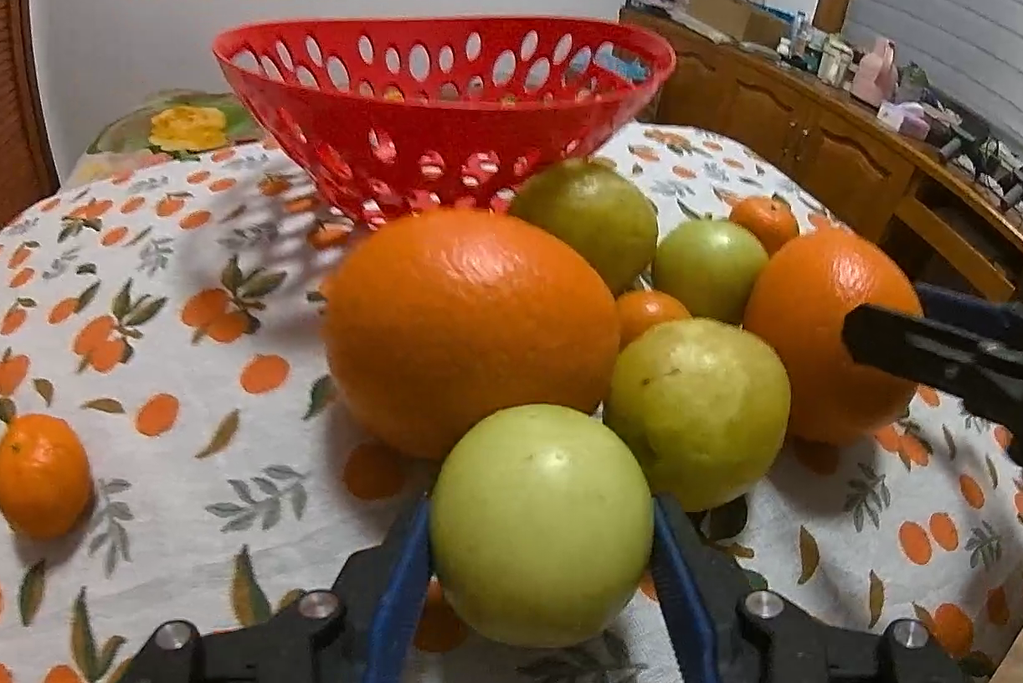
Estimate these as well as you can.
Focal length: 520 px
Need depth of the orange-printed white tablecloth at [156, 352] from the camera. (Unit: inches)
about 6.9 in

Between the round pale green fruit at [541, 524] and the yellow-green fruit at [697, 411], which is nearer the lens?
the round pale green fruit

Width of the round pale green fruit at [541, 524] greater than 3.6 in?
no

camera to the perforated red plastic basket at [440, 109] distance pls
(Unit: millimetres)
about 160 mm

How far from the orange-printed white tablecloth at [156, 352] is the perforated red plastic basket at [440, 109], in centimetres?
about 15.7 cm

